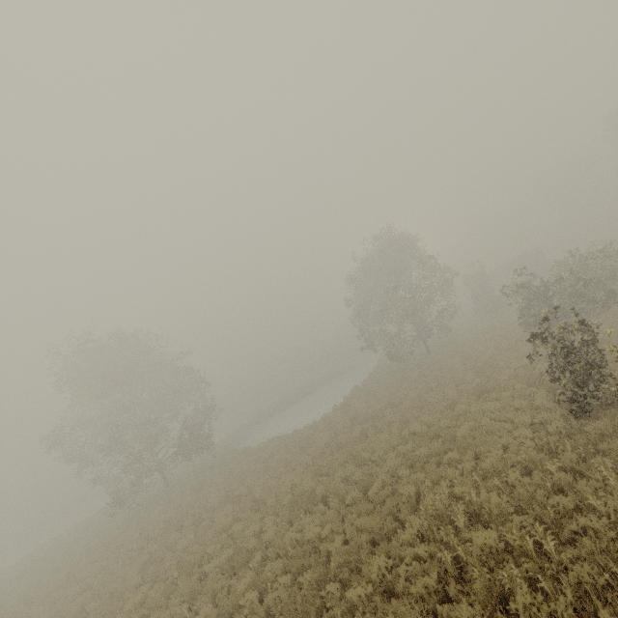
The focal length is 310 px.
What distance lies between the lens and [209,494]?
866 inches

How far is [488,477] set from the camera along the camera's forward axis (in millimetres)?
9344

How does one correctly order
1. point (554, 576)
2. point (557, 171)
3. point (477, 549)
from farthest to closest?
point (557, 171) → point (477, 549) → point (554, 576)

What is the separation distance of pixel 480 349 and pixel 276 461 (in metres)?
18.2

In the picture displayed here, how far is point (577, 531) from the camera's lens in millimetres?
6449

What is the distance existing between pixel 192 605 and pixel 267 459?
558 inches

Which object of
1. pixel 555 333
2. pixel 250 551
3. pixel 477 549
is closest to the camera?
pixel 477 549

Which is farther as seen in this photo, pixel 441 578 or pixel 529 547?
pixel 441 578

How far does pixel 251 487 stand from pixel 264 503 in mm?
4098

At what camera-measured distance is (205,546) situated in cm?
1370

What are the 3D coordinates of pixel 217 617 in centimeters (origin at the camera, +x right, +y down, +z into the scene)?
(-267, 903, 905)

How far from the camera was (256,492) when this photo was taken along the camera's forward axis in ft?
55.2

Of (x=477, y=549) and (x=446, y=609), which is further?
(x=477, y=549)

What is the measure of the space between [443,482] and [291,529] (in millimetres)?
6352

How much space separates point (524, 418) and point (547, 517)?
4996 mm

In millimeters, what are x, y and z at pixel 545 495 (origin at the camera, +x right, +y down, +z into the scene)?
(6056, 4793, 7926)

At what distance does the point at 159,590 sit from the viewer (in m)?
12.0

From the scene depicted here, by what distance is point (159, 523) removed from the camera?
20203mm

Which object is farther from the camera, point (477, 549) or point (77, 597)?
point (77, 597)
